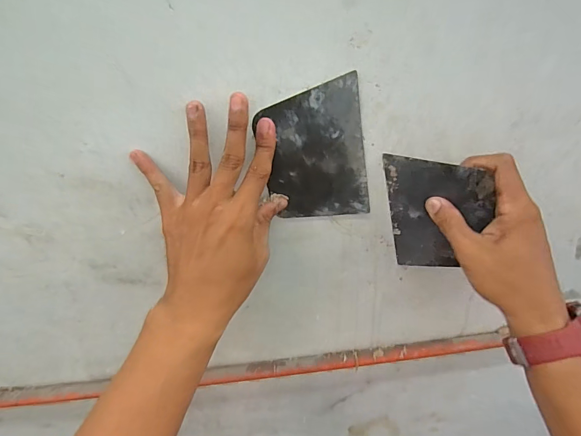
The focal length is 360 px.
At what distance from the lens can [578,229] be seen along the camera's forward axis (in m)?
0.439

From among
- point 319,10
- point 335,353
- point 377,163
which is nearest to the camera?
point 319,10

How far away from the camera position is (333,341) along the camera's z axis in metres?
0.505

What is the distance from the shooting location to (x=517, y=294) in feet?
0.979

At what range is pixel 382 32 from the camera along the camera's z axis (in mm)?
296

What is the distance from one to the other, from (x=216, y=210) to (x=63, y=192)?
0.156 metres

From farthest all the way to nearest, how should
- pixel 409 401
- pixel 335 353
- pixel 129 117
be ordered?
1. pixel 409 401
2. pixel 335 353
3. pixel 129 117

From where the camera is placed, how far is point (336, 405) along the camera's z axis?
0.589m

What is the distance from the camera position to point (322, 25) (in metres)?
0.288

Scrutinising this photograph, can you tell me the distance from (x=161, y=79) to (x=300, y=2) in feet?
0.416

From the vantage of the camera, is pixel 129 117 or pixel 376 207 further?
pixel 376 207

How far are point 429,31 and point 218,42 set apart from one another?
171mm

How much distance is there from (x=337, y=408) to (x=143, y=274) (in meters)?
0.393

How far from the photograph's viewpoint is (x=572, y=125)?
0.361 m

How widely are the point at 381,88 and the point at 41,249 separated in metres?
0.379

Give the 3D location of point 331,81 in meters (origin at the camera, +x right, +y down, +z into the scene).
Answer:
(0.035, -0.118, 0.314)

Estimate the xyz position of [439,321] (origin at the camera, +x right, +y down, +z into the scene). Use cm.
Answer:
(20.6, 14.3, 50.3)

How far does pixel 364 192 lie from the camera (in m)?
0.375

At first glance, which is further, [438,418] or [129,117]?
[438,418]

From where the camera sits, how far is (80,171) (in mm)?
336

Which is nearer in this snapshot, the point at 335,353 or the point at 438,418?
the point at 335,353

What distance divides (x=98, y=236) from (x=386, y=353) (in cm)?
39.6

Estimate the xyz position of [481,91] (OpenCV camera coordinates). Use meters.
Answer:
(0.174, -0.115, 0.332)
